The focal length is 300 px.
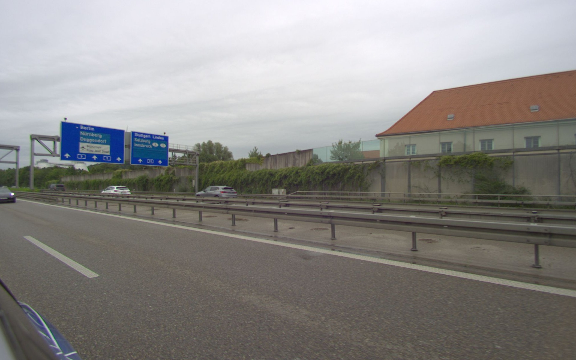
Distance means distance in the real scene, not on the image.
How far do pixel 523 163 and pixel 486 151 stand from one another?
8.00 ft

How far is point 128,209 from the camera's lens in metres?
17.7

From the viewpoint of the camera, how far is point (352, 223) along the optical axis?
6831mm

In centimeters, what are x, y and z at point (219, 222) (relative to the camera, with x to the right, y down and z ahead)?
(-240, 159, 1122)

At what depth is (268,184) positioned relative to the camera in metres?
42.4

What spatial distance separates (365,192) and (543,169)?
13.6 m

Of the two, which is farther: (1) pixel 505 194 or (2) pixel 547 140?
(2) pixel 547 140

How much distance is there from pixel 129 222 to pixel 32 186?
42486mm

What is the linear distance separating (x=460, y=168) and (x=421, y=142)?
628 cm

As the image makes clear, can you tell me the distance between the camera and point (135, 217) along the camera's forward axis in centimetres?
1323

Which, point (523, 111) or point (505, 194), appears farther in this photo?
point (523, 111)

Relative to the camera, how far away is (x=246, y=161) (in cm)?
5039

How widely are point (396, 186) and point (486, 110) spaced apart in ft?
36.9

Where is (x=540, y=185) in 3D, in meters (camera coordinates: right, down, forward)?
(17.97, 0.42, 20.95)

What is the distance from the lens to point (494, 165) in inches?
884

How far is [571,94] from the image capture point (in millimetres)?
25653

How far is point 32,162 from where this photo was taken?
42087 mm

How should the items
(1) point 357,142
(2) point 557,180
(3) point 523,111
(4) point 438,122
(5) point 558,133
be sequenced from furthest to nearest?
(1) point 357,142 → (4) point 438,122 → (3) point 523,111 → (5) point 558,133 → (2) point 557,180

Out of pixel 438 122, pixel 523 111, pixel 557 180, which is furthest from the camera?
pixel 438 122

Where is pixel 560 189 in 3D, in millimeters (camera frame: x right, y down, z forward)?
(18824, 671, 20328)

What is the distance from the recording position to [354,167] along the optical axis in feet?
101

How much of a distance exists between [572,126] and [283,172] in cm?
2793

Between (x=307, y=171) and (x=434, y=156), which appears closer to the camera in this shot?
(x=434, y=156)
